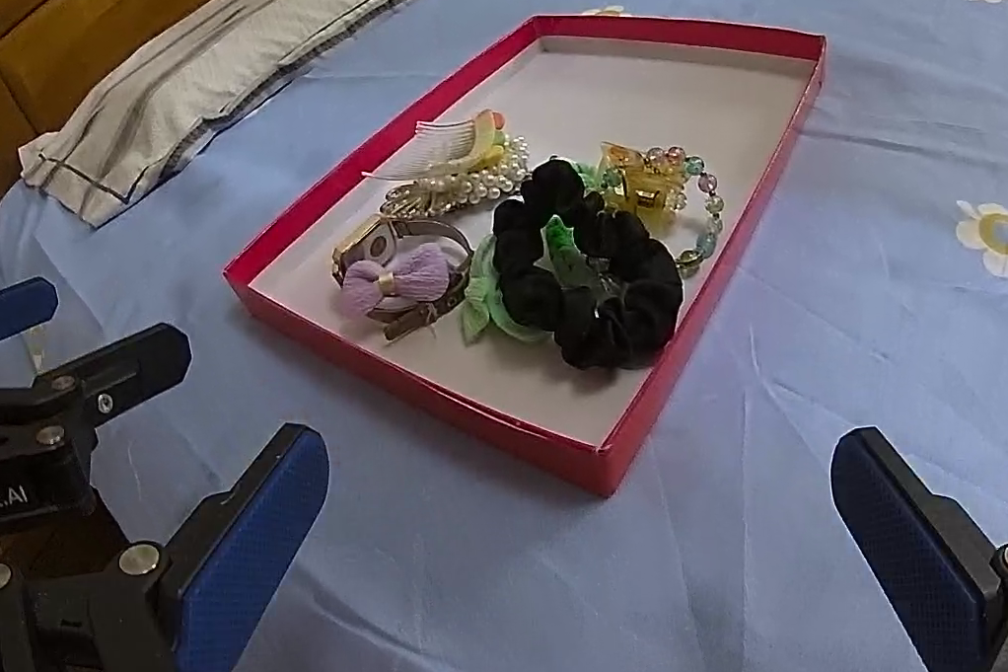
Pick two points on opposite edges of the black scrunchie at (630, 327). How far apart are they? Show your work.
Actual size ≈ 5.3 cm
Edge pixels: (538, 328), (630, 214)
Size in the image = sqrt((630 - 538)^2 + (328 - 214)^2) = 146 px
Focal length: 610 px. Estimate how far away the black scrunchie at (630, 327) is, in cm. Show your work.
Depth = focal length * actual size / size in the image = 610 * 5.3 / 146 = 22.1 cm
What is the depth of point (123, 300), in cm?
31.1
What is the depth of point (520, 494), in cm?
18.0
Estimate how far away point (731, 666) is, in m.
0.127
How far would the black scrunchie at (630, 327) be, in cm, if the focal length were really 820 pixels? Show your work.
Depth = focal length * actual size / size in the image = 820 * 5.3 / 146 = 29.8 cm
